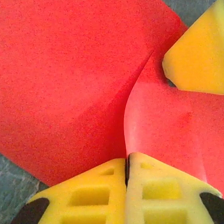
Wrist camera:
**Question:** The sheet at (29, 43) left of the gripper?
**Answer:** yes

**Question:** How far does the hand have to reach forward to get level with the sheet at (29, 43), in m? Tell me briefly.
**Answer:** The gripper's remaining advance to be level with the sheet at (29, 43) is 0.012m.

